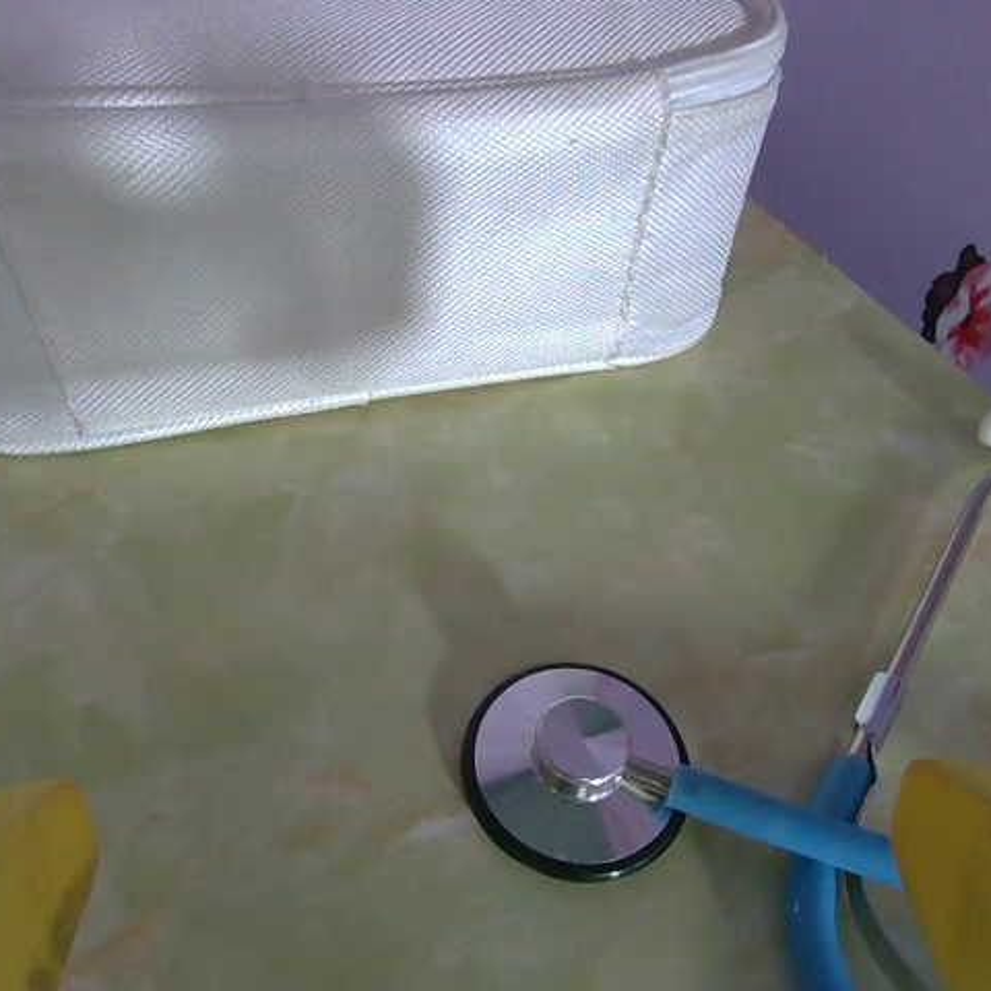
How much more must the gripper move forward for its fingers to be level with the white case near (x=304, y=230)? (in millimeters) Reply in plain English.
Looking down the gripper's axis, the fingertips are behind the white case near (x=304, y=230) by 120 mm.
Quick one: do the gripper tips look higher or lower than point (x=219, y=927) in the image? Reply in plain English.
In the image, the gripper tips appear higher than point (x=219, y=927).
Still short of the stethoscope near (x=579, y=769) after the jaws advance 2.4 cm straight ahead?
yes
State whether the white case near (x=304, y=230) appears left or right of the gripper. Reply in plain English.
Aligning the TCP with the white case near (x=304, y=230) requires a shift to the left.
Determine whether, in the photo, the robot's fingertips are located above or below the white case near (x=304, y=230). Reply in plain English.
In the photo, the robot's fingertips are below the white case near (x=304, y=230).
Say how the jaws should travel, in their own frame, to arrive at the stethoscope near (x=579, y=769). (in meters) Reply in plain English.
In the end effector's own frame, reaching the stethoscope near (x=579, y=769) takes a move of 0.018 m right, 0.040 m down and 0.049 m forward.
